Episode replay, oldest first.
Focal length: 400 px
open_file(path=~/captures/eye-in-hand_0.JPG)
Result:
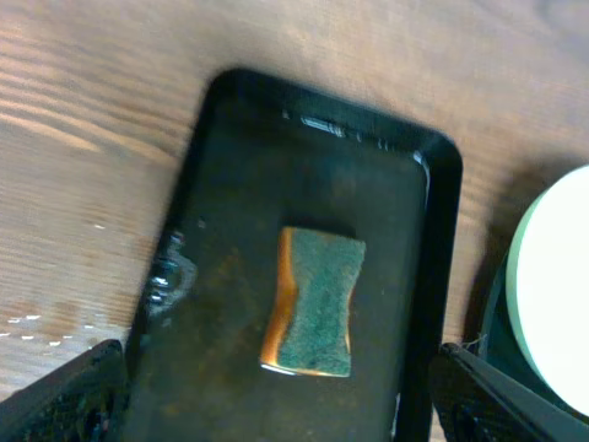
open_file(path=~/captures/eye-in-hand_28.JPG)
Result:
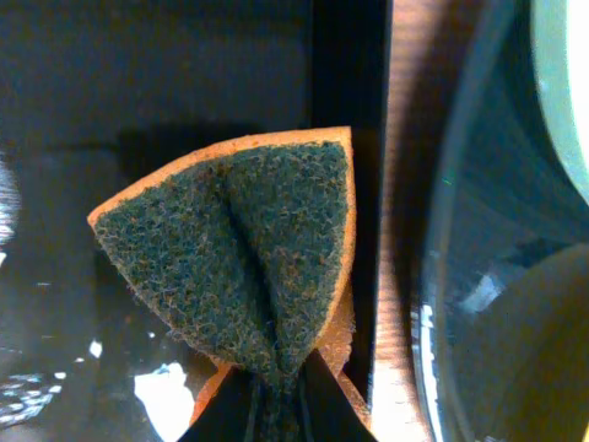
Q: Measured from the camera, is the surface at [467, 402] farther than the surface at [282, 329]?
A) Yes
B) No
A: A
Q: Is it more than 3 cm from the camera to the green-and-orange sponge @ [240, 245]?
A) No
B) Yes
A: B
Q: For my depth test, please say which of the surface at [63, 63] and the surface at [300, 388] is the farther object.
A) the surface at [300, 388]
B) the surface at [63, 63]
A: B
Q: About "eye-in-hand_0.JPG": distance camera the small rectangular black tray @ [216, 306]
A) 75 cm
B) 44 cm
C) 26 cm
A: C
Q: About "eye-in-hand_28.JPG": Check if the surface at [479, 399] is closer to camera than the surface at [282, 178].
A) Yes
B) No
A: B
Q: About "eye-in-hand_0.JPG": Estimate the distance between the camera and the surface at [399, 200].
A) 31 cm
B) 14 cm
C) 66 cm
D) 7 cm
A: A
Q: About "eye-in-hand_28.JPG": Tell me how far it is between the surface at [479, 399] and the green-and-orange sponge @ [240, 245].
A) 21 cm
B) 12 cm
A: B
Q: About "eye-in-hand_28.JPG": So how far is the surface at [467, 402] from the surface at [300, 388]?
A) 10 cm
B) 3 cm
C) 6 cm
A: A
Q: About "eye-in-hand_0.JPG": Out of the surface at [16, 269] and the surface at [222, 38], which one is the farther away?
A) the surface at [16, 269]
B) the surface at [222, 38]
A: B
